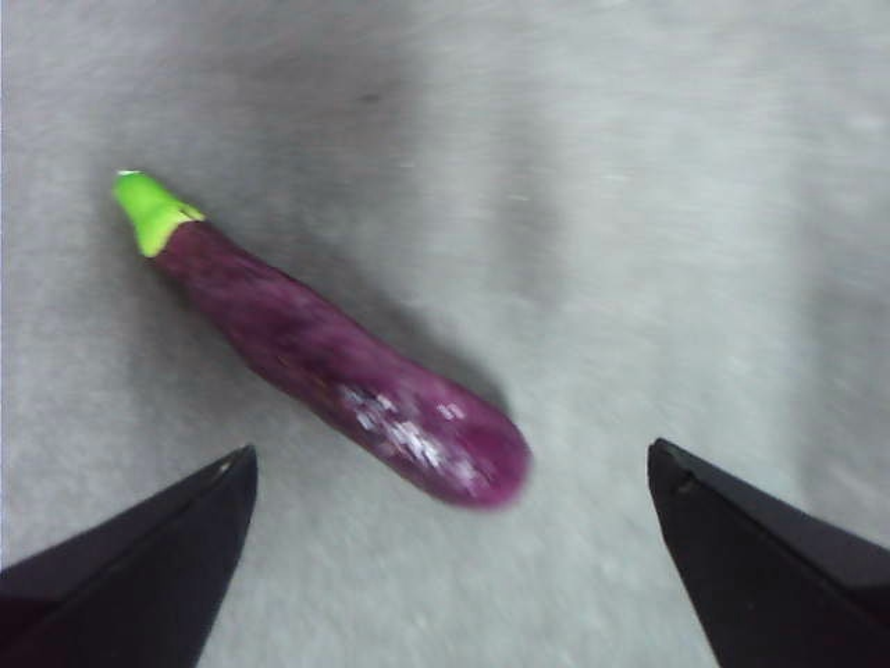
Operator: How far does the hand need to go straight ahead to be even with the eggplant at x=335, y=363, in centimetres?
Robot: Roughly 7.5 cm.
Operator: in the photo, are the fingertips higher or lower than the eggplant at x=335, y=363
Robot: In the photo, the fingertips appear lower than the eggplant at x=335, y=363.
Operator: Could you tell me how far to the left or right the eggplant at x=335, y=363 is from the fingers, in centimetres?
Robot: Just about 3.9 cm to the left.
